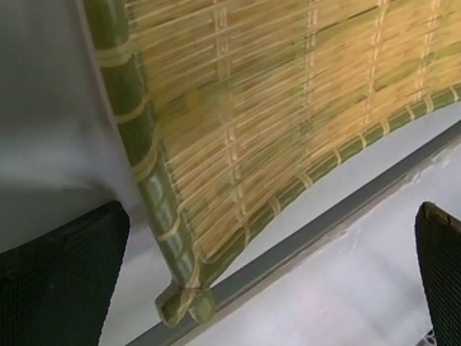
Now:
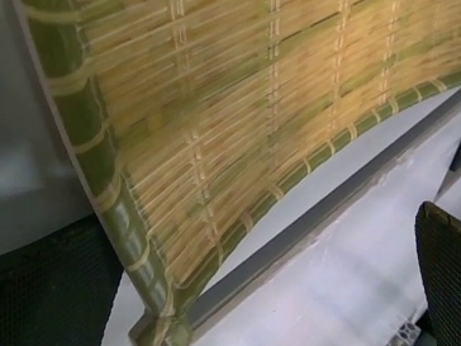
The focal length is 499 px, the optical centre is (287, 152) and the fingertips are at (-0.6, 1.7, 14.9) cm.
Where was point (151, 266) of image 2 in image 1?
[180, 238]
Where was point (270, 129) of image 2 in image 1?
[302, 117]
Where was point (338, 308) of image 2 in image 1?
[363, 305]
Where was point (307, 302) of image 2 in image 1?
[332, 295]
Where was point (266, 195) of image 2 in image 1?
[295, 182]
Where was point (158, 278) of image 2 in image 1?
[186, 250]
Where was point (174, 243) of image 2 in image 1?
[203, 219]
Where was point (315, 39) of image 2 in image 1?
[352, 32]
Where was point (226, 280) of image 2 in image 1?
[252, 265]
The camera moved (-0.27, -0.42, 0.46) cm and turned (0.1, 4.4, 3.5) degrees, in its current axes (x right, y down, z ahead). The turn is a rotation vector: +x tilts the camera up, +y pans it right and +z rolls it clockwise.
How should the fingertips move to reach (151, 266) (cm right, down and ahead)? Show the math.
Same point in image 1: (180, 238)
Lens distortion: small
With the camera's turn undone = (180, 238) rotated by (-0.1, -4.4, -3.5) degrees = (145, 248)
Parallax in y = 248 − 266 = -18 px
Pixels from centre = 248 − 152 = 96 px
Depth = (focal length × move down − pixels from centre × move ahead) ÷ parallax = (499 × (-0.42) − 96 × 0.46) ÷ (-18) = (-209.58 − 44.16) ÷ (-18) = -253.74 ÷ (-18) = 14.1 cm
Right of the camera = (x − centre x) × depth ÷ focal length = (151 − 287) × 14.1 ÷ 499 = -3.8 cm
Down from the camera = (y − centre y) × depth ÷ focal length = (266 − 152) × 14.1 ÷ 499 = 3.2 cm
From the fingertips = (right, down, depth) − fingertips = (-3.8, 3.2, 14.1) − (-0.6, 1.7, 14.9) = (-3.2, 1.5, -0.8) cm
Between the fingers? maybe
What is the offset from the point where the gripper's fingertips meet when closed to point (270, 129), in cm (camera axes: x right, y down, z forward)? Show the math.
Same point in image 1: (302, 117)
Lens distortion: small
With the camera's turn undone = (302, 117) rotated by (-0.1, -4.4, -3.5) degrees = (262, 118)
Parallax in y = 118 − 129 = -11 px
Pixels from centre = 118 − 152 = -34 px
Depth = (focal length × move down − pixels from centre × move ahead) ÷ parallax = (499 × (-0.42) − (-34) × 0.46) ÷ (-11) = (-209.58 − (-15.64)) ÷ (-11) = -193.94 ÷ (-11) = 17.6 cm
Right of the camera = (x − centre x) × depth ÷ focal length = (270 − 287) × 17.6 ÷ 499 = -0.6 cm
Down from the camera = (y − centre y) × depth ÷ focal length = (129 − 152) × 17.6 ÷ 499 = -0.8 cm
From the fingertips = (right, down, depth) − fingertips = (-0.6, -0.8, 17.6) − (-0.6, 1.7, 14.9) = (0.0, -2.5, 2.7) cm
Between the fingers? no
